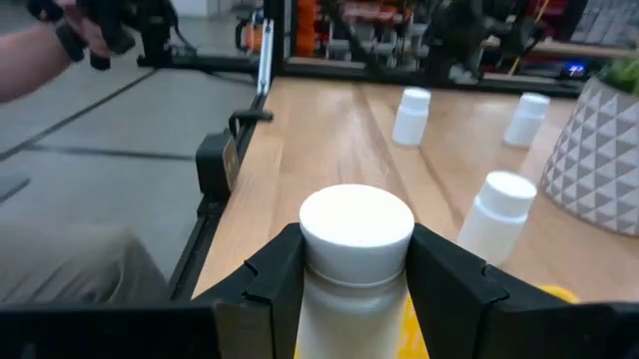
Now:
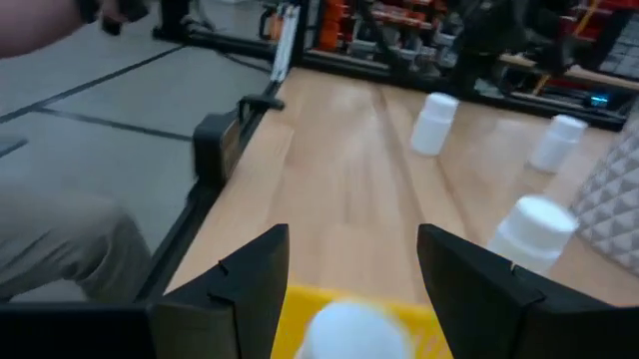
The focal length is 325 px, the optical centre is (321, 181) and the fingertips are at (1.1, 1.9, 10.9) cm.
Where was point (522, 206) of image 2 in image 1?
[490, 181]
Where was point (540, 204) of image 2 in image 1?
[506, 177]
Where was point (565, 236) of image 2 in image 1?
[529, 203]
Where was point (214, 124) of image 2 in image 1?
[214, 143]
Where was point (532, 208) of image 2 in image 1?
[498, 182]
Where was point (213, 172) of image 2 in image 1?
[218, 186]
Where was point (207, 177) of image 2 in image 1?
[212, 192]
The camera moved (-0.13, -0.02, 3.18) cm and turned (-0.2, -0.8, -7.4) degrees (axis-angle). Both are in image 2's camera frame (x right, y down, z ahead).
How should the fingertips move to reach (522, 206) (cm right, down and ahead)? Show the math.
In image 1: (490, 181)
Lens distortion: small
Corrected for the turn = (490, 181) rotated by (0.2, 0.8, 7.4) degrees = (494, 202)
Disparity in x = 494 - 522 = -28 px
Pixels from centre = 494 - 321 = 173 px
Depth = (focal length * move right - pixels from centre * move ahead) / disparity = (325 * (-0.13) - 173 * 3.18) / (-28) = (-42.25 - 550.14) / (-28) = -592.39 / (-28) = 21.2 cm
Right of the camera ≈ 13.3 cm
Down from the camera ≈ 1.6 cm
Offset = (right, down, depth) - fingertips = (13.3, 1.6, 21.2) - (1.1, 1.9, 10.9) = (12.2, -0.3, 10.3) cm
Between the fingers? no
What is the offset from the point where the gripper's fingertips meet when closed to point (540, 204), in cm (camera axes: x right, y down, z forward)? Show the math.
In image 1: (506, 177)
Lens distortion: small
Corrected for the turn = (506, 177) rotated by (0.2, 0.8, 7.4) degrees = (511, 200)
Disparity in x = 511 - 540 = -29 px
Pixels from centre = 511 - 321 = 190 px
Depth = (focal length * move right - pixels from centre * move ahead) / disparity = (325 * (-0.13) - 190 * 3.18) / (-29) = (-42.25 - 604.2) / (-29) = -646.45 / (-29) = 22.3 cm
Right of the camera ≈ 15.2 cm
Down from the camera ≈ 1.6 cm
Offset = (right, down, depth) - fingertips = (15.2, 1.6, 22.3) - (1.1, 1.9, 10.9) = (14.1, -0.3, 11.4) cm
Between the fingers? no
